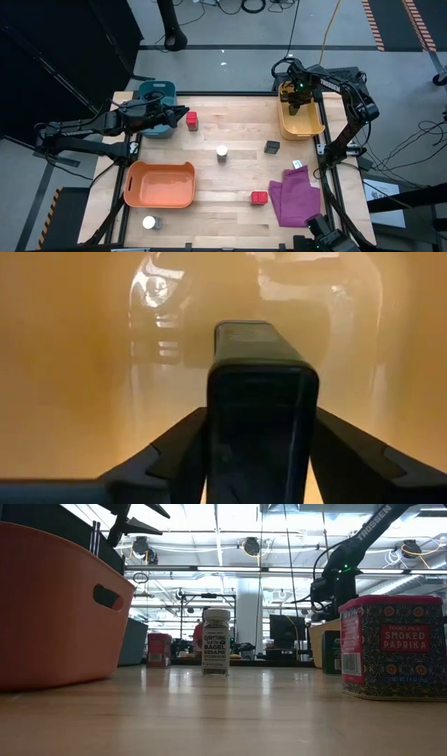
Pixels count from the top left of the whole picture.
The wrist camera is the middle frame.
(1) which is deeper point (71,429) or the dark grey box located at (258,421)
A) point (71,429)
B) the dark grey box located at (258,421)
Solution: A
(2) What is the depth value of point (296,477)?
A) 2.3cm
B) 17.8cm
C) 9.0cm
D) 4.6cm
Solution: C
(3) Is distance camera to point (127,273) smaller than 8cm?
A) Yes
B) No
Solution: B
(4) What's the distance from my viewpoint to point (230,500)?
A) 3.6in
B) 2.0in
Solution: A
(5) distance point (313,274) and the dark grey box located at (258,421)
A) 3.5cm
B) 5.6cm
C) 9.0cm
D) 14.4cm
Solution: C
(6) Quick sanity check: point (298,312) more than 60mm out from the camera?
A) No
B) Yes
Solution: B
